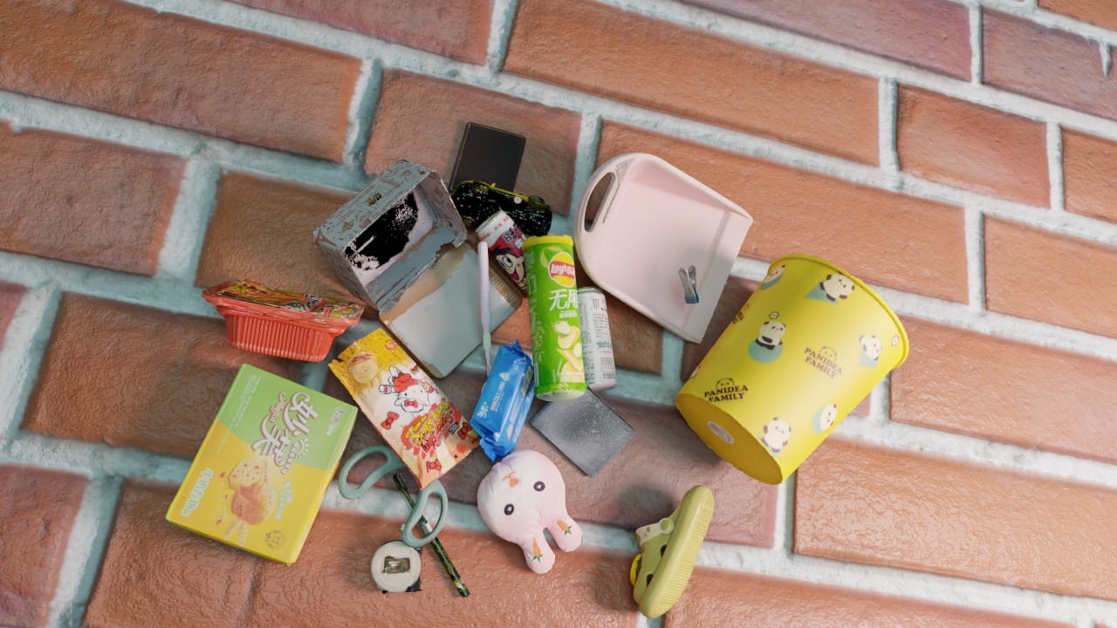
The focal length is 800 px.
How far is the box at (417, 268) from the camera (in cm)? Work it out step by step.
Opposite edges: (357, 193), (481, 344)
Real span ≈ 27.0 cm
Apparent span = √((481 − 357)² + (344 − 193)²) = 195 px
Depth = focal length × real span ÷ apparent span = 800 × 27.0 ÷ 195 = 110.8 cm
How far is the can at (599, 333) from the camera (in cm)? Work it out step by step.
Opposite edges: (590, 287), (602, 391)
Real span ≈ 15.1 cm
Apparent span = √((602 − 590)² + (391 − 287)²) = 105 px
Depth = focal length × real span ÷ apparent span = 800 × 15.1 ÷ 105 = 115.0 cm
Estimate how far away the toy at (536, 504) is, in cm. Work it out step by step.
Opposite edges: (498, 461), (571, 551)
Real span ≈ 15.6 cm
Apparent span = √((571 − 498)² + (551 − 461)²) = 116 px
Depth = focal length × real span ÷ apparent span = 800 × 15.6 ÷ 116 = 107.6 cm
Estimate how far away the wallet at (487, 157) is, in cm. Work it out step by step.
Opposite edges: (470, 122), (451, 192)
Real span ≈ 10.9 cm
Apparent span = √((470 − 451)² + (192 − 122)²) = 73 px
Depth = focal length × real span ÷ apparent span = 800 × 10.9 ÷ 73 = 119.5 cm
